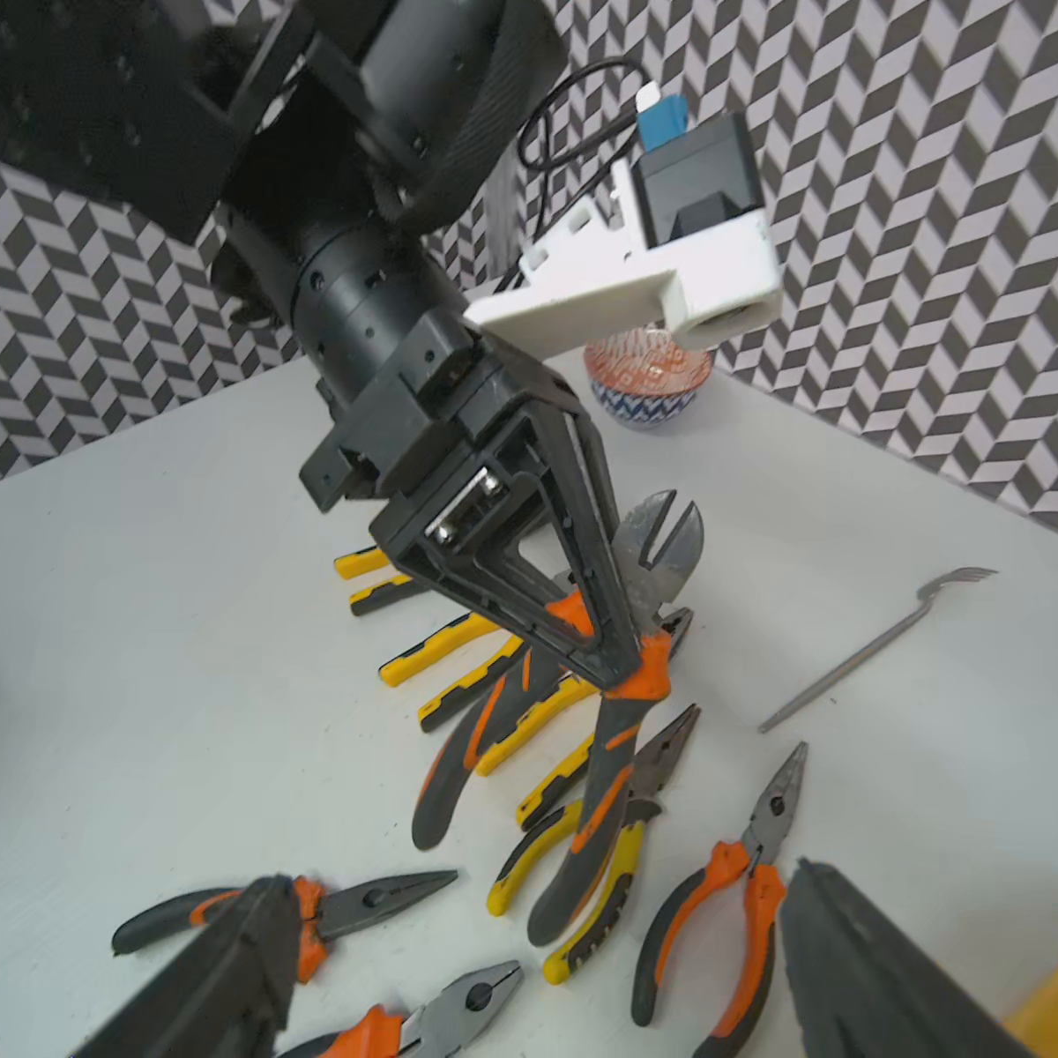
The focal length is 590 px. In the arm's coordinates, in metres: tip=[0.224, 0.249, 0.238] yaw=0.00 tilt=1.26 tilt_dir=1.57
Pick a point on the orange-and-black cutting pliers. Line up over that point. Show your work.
Orange-and-black cutting pliers: at (744, 857)
Where the gripper would land: below the picture
Offset right in the picture ≈ 0.120 m
Offset up in the picture ≈ 0.083 m
Picture right, in the arm's axes = (cos(yaw), sin(yaw)) = (cos(0.00), sin(0.00)) = (1.000, 0.000)
Picture up, in the arm's axes = (-sin(yaw), cos(yaw)) = (0.000, 1.000)
Move = offset right × picture right + offset up × picture up = 0.120 × (1.000, 0.000) + 0.083 × (0.000, 1.000) = (0.120, 0.083) m
New position = tip + move = (0.224, 0.249) + (0.120, 0.083) = (0.344, 0.332) m
Length of the move = √(0.120² + 0.083²) = 0.146 m
Lined up already (within 0.02 m)? 0.146 ≥ 0.02, so no
